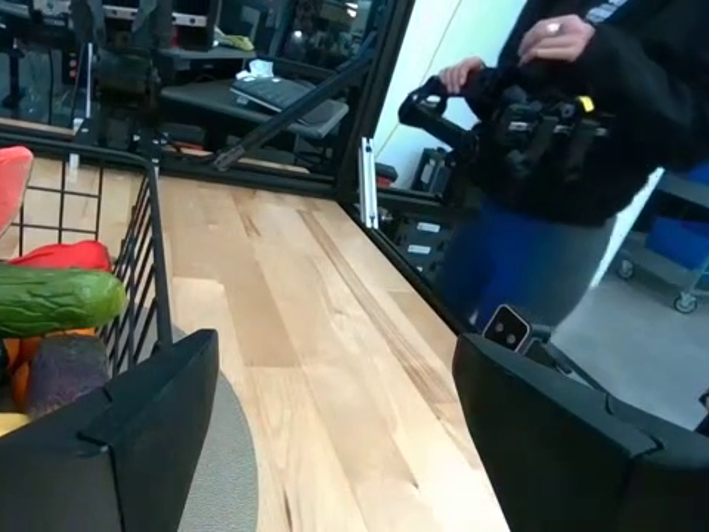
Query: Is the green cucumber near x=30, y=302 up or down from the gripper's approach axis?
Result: down
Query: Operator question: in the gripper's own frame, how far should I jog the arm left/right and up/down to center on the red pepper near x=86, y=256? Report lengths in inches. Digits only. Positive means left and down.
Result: +6.2, +1.9
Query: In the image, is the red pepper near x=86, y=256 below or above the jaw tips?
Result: above
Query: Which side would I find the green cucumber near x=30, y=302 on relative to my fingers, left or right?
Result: left
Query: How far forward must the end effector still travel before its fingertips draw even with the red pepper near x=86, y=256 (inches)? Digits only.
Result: 8.6
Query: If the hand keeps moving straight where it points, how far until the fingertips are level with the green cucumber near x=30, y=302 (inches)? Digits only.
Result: 5.1
